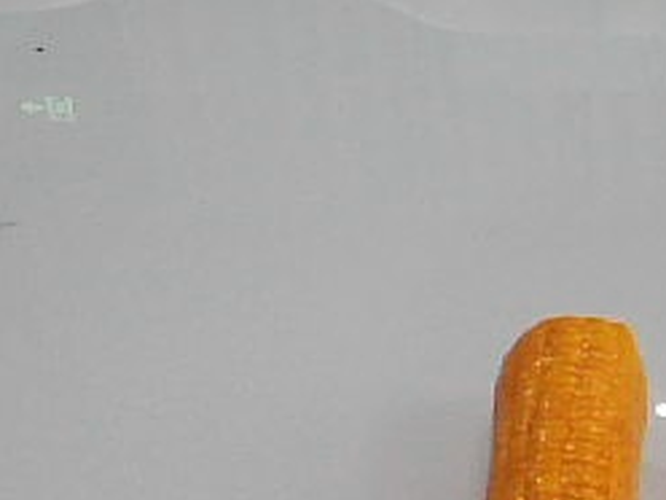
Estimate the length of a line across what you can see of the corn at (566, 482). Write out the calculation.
Physical size ~ 3.9 cm
Edge pixels: (491, 474), (640, 491)
Size in pixels = sqrt((640 - 491)**2 + (491 - 474)**2) = 150 px
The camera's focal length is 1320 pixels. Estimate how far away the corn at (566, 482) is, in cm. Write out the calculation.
Depth = focal length * physical size / size in pixels = 1320 * 3.9 / 150 = 34.3 cm
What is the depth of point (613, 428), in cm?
34.6
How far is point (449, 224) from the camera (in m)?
0.538
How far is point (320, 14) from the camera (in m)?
0.772
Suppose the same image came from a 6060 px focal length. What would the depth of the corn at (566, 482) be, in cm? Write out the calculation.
Depth = focal length * physical size / size in pixels = 6060 * 3.9 / 150 = 157.6 cm
